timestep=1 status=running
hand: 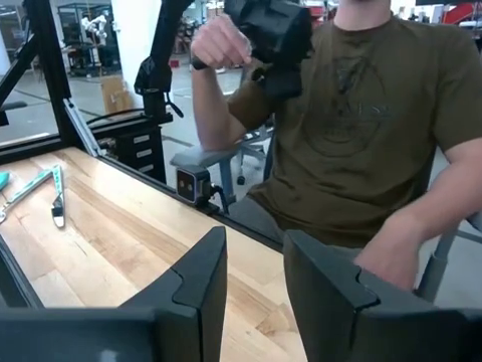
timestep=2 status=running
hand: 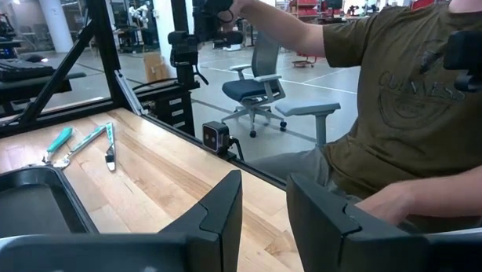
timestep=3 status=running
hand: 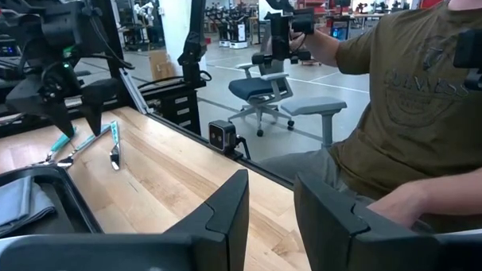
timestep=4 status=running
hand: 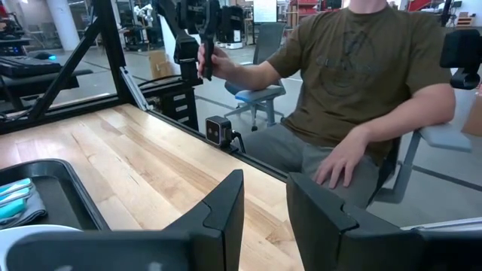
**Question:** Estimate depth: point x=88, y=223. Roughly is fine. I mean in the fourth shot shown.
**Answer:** 29 cm

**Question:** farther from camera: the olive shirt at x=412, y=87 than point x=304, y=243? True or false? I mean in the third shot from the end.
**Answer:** True

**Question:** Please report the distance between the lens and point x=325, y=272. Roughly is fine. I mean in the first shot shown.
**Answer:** 7 cm

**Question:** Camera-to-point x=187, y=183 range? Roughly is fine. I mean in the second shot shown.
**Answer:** 38 cm

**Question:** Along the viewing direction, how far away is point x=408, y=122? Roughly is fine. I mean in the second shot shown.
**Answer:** 44 cm

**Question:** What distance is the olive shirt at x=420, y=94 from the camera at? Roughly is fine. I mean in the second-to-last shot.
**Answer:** 43 cm

